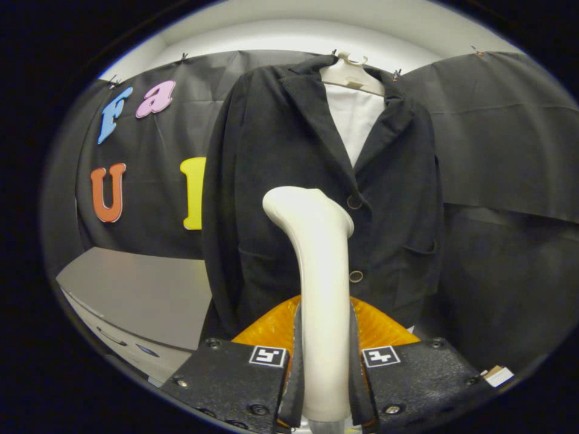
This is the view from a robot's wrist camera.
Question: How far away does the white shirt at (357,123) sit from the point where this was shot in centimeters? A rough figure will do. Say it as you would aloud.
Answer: twenty-six centimetres

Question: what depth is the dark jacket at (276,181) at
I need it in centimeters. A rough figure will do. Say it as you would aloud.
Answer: twenty-four centimetres

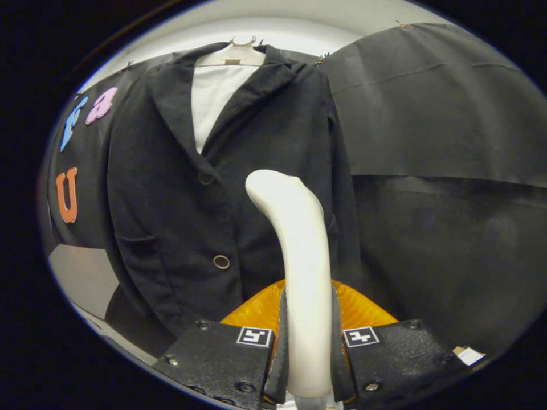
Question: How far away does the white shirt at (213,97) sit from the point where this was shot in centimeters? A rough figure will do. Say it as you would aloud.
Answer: twenty-two centimetres

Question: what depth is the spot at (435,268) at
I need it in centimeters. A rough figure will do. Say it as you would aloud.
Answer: thirty centimetres

